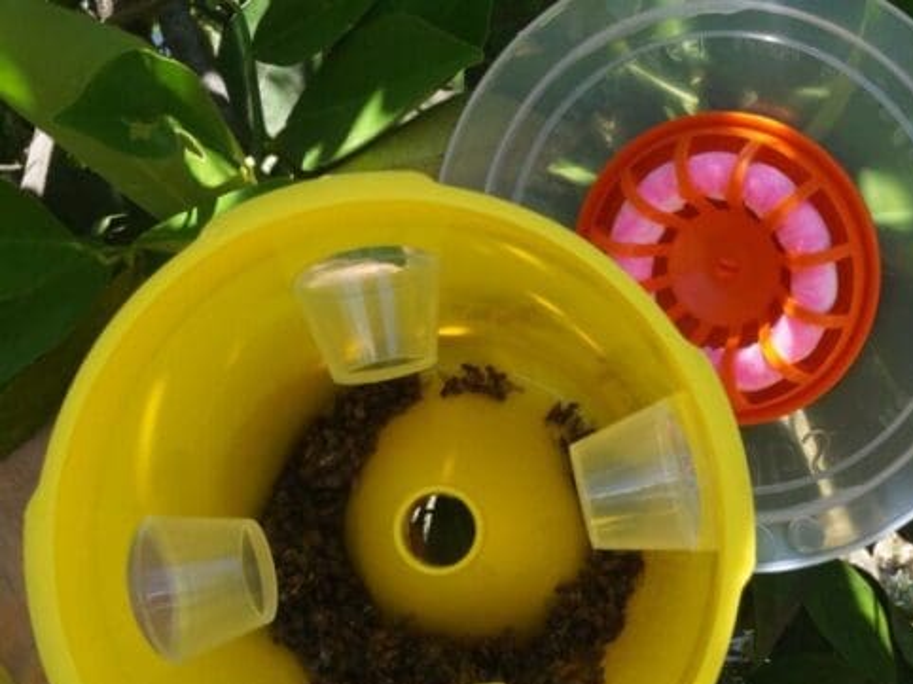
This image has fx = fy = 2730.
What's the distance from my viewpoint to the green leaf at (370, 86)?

The green leaf at (370, 86) is at a depth of 25.0 in.

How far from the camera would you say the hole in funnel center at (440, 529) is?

Judging by eye, the hole in funnel center at (440, 529) is 25.9 in from the camera.

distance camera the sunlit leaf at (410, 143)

Measured from the camera, the sunlit leaf at (410, 143) is 25.4 in away.

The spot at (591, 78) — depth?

The distance from the camera to the spot at (591, 78) comes out to 25.6 in.

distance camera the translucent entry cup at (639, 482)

Judging by eye, the translucent entry cup at (639, 482) is 23.4 in from the camera.

